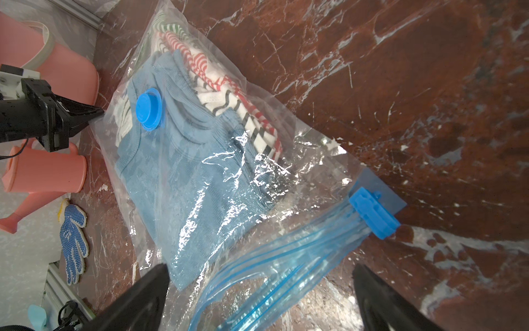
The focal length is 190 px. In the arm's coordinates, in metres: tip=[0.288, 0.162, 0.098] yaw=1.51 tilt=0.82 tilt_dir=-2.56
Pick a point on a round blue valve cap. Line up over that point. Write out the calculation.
Round blue valve cap: at (149, 99)
Spot straight below the gripper: (311, 242)
Gap right in the picture ≈ -0.174 m
Gap up in the picture ≈ 0.148 m
Picture right, in the arm's axes = (cos(yaw), sin(yaw)) = (cos(1.51), sin(1.51)) = (0.061, 0.998)
Picture up, in the arm's axes = (-sin(yaw), cos(yaw)) = (-0.998, 0.061)
Move = gap right × picture right + gap up × picture up = -0.174 × (0.061, 0.998) + 0.148 × (-0.998, 0.061) = (-0.158, -0.165) m
Target = tip + move = (0.288, 0.162) + (-0.158, -0.165) = (0.130, -0.003) m
Distance to move = √((-0.158)² + (-0.165)²) = 0.228 m
Lined up before moving (within 0.02 m)? 0.228 ≥ 0.02, so no
